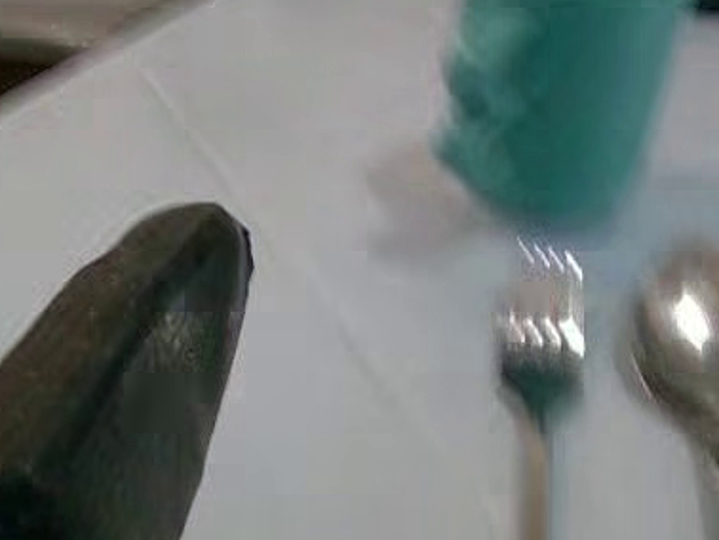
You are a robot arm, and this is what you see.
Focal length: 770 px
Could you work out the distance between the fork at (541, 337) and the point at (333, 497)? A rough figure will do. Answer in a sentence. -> The distance of the fork at (541, 337) from the point at (333, 497) is about 8 cm.
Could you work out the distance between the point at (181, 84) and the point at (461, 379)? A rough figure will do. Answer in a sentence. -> The distance of the point at (181, 84) from the point at (461, 379) is about 25 cm.
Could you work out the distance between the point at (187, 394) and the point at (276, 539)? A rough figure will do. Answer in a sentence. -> The distance of the point at (187, 394) from the point at (276, 539) is about 10 cm.
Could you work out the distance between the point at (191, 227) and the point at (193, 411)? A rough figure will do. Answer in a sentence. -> The distance of the point at (191, 227) from the point at (193, 411) is about 2 cm.
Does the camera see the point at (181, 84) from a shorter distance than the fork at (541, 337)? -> No
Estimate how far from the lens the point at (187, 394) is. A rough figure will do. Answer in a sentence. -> The distance between the lens and the point at (187, 394) is 8 cm.
